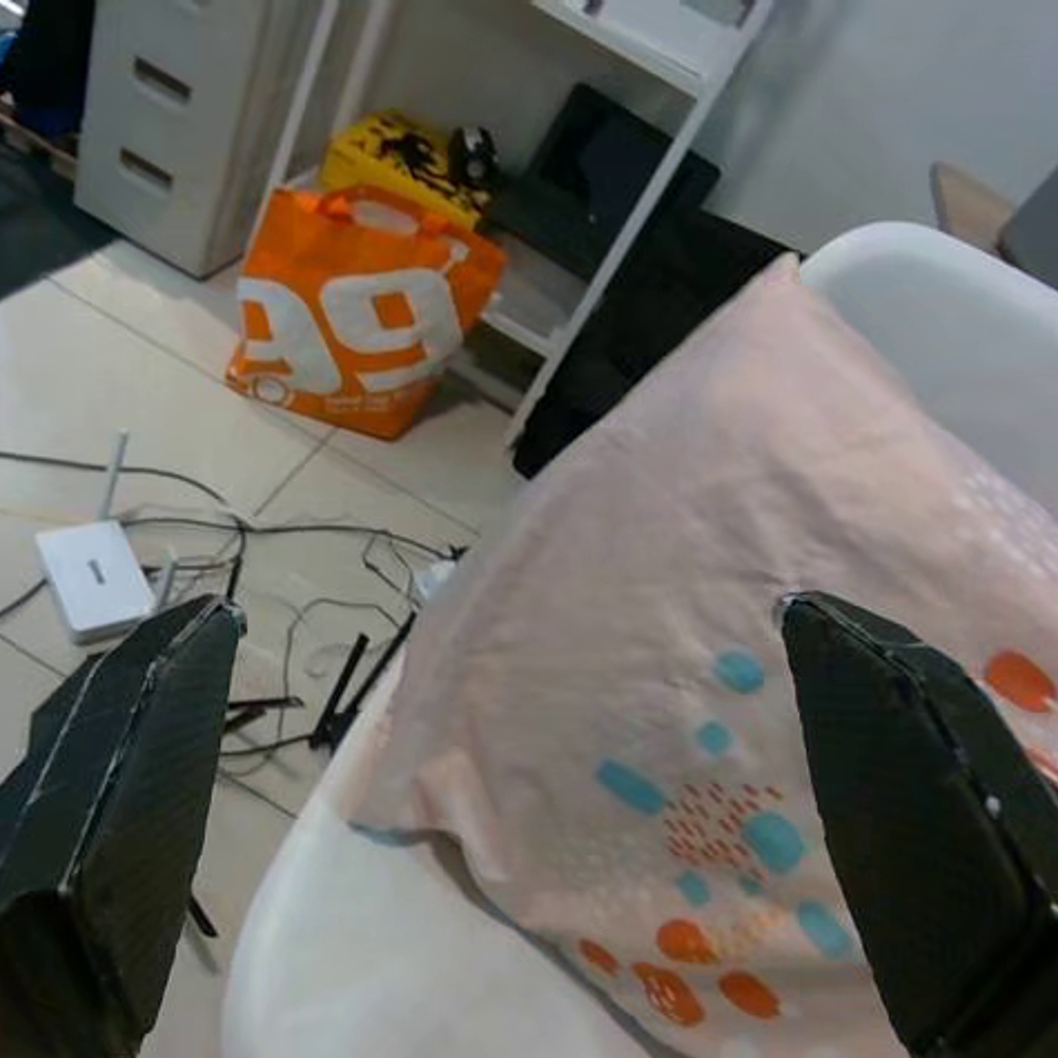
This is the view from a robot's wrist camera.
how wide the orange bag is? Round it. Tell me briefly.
The orange bag: about 33cm.
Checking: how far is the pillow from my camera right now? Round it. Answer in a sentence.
I'd estimate 48cm.
